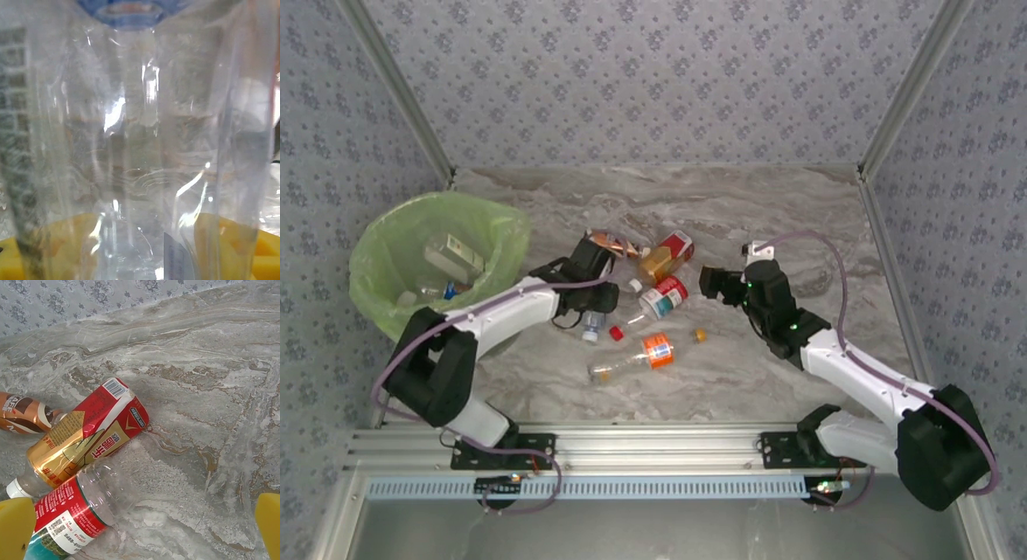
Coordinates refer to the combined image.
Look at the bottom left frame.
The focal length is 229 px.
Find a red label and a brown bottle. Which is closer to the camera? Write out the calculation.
Red label: pixel (75, 510), depth ≈ 20.5 cm
Brown bottle: pixel (10, 413), depth ≈ 32.2 cm
Compare the depths: 20.5 < 32.2
Answer: red label
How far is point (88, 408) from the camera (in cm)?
26.1
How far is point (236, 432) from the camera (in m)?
0.259
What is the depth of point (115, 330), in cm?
45.4
